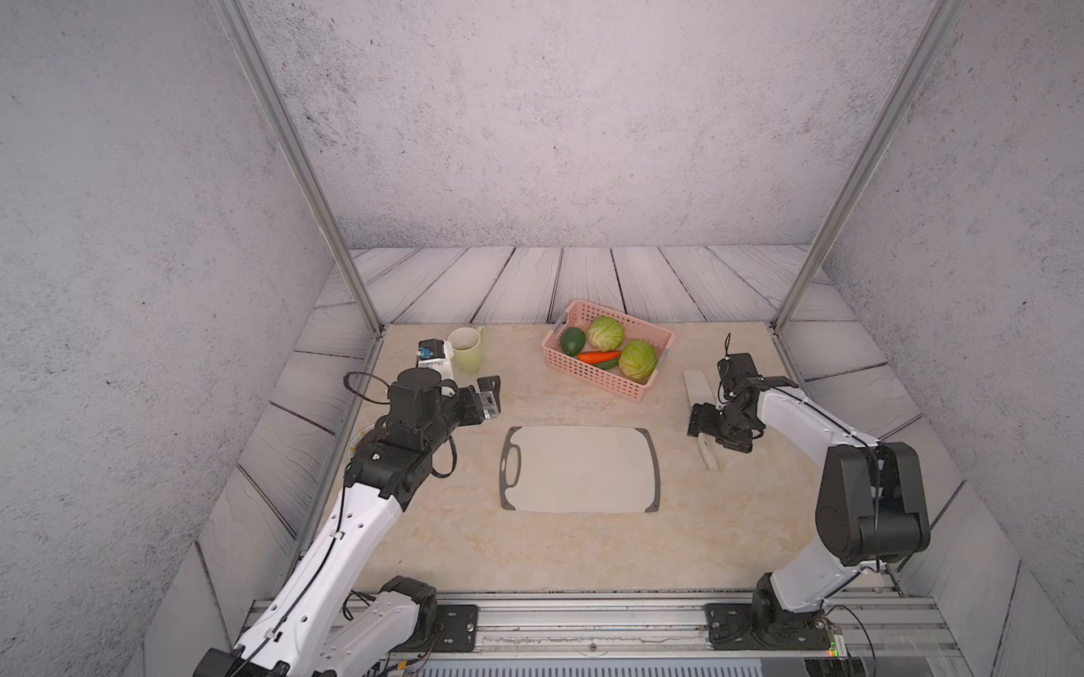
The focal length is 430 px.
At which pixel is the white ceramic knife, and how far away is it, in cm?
(699, 392), 108.2 cm
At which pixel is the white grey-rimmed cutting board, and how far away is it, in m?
(590, 469), 0.952 m
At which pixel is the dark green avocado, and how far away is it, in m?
(572, 342), 1.149 m
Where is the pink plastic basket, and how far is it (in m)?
(577, 314), 1.216 m
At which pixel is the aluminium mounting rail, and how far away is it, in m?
(887, 626), 0.758 m
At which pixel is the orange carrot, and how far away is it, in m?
(589, 358), 1.128 m
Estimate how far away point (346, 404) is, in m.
1.116
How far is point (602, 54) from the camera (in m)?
0.775
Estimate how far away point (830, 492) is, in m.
0.490
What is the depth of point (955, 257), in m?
0.721
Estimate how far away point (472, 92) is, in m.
0.819
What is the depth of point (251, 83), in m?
0.776
